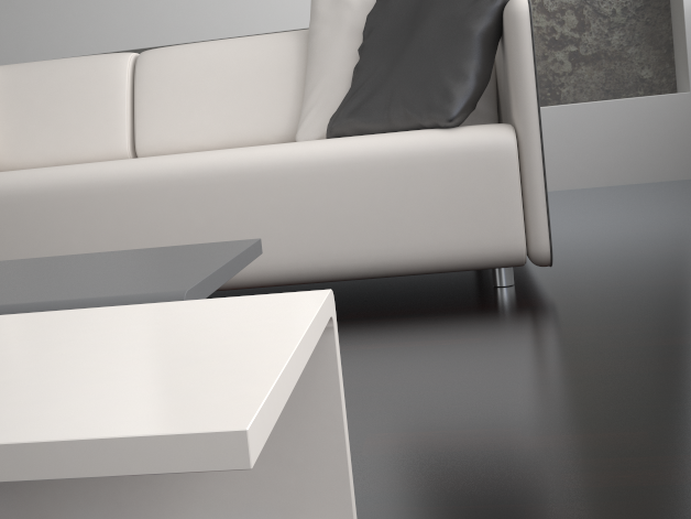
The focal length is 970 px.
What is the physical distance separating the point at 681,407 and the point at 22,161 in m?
2.11

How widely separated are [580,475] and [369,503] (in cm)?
24

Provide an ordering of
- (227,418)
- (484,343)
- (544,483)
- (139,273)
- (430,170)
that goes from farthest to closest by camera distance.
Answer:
(430,170)
(484,343)
(544,483)
(139,273)
(227,418)

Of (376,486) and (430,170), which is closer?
(376,486)

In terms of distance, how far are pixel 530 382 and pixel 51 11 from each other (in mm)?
3878

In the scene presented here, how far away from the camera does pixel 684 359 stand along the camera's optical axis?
155 cm

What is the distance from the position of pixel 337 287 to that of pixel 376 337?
62 cm

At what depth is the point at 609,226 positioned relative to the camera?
3.13 metres

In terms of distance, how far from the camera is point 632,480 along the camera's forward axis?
1100 millimetres

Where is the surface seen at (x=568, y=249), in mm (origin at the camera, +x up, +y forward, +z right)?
(30, 2746, 621)

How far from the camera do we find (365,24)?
8.51 feet

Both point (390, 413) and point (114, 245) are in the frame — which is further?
point (114, 245)

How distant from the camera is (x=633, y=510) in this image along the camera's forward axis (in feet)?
3.36

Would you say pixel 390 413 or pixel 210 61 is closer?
pixel 390 413

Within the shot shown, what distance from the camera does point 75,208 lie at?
7.39ft

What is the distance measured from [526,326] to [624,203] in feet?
6.62

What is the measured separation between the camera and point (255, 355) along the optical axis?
481 millimetres

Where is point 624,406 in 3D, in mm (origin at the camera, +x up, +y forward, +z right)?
(-197, 1355, 378)

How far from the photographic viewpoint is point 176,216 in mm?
2234

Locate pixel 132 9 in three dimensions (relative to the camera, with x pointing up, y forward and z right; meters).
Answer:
(1.22, 4.61, -1.04)

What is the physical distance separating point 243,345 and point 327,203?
1.70 metres

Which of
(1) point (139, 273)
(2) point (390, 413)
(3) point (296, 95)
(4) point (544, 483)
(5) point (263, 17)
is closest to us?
(1) point (139, 273)

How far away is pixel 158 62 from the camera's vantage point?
284cm
